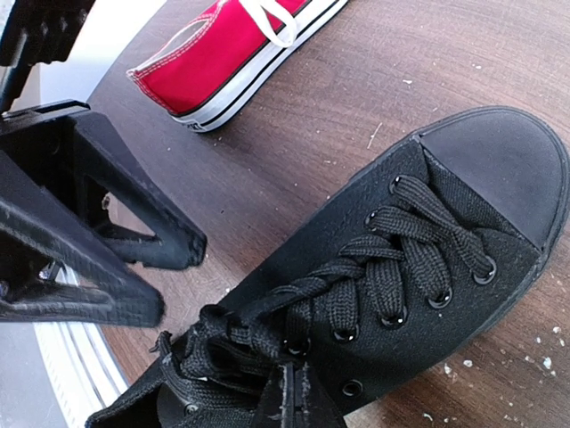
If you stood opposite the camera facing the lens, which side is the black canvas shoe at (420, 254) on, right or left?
Left.
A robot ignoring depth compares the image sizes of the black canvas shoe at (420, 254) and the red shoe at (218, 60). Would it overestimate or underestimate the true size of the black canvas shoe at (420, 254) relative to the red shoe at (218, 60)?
Overestimate.
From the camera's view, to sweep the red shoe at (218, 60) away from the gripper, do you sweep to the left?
Yes.
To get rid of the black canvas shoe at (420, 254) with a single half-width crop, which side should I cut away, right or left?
Right.
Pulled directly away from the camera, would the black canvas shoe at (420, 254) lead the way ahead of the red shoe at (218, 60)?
No.
